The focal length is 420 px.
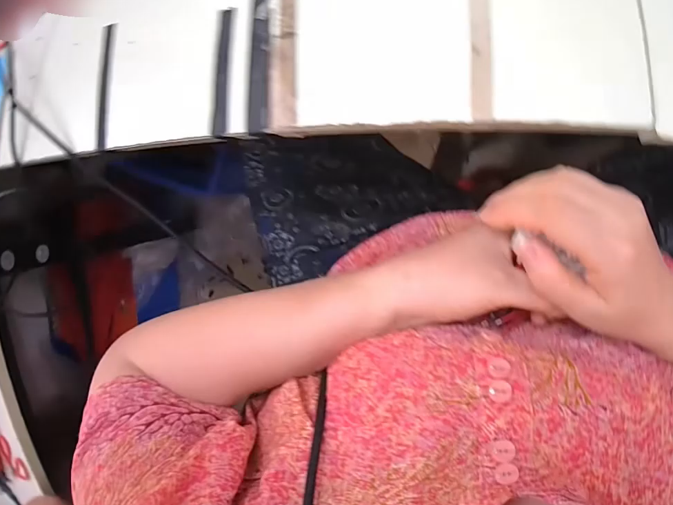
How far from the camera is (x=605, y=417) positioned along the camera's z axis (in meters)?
0.179

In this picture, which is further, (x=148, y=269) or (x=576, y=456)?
(x=148, y=269)

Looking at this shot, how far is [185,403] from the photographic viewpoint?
255 millimetres

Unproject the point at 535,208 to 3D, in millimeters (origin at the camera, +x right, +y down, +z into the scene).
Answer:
(103, -22, 201)

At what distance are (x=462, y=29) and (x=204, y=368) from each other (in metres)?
0.274

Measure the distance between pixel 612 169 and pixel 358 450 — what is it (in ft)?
1.288

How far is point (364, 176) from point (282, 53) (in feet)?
0.641

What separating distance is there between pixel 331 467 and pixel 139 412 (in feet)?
0.399

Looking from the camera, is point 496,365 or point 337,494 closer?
point 337,494

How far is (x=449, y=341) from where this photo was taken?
23.6 centimetres

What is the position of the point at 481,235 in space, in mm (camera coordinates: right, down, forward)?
(87, -10, 246)

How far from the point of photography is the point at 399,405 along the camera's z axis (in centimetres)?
21.1

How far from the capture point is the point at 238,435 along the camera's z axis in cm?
23.1

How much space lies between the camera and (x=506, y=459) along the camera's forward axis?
18.3 centimetres

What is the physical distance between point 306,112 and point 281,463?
216 millimetres

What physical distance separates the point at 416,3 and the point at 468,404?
0.807 ft

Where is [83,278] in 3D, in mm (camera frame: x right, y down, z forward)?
(-667, 82, 966)

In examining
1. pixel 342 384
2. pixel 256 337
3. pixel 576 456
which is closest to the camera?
pixel 576 456

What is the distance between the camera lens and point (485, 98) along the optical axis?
0.767ft

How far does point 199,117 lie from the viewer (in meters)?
0.291

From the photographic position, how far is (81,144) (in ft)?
1.079

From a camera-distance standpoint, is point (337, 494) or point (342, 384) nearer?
point (337, 494)

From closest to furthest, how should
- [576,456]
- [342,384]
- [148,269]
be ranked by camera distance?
[576,456] < [342,384] < [148,269]
